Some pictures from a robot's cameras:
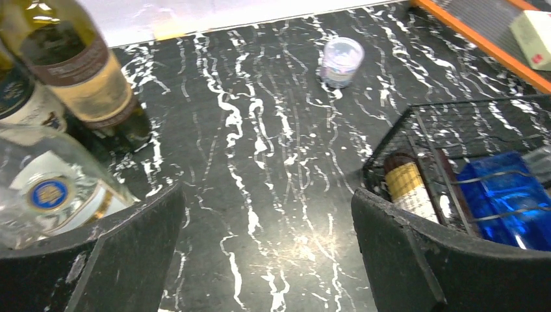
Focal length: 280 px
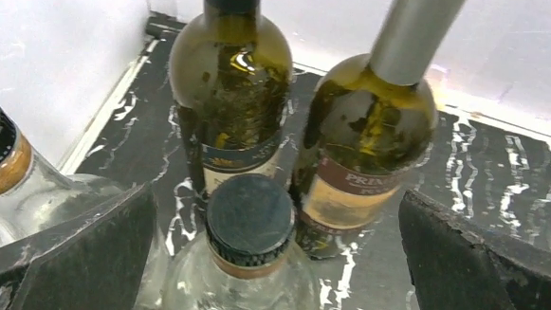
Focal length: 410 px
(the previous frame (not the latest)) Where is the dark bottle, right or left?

left

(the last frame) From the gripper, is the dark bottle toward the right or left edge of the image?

right

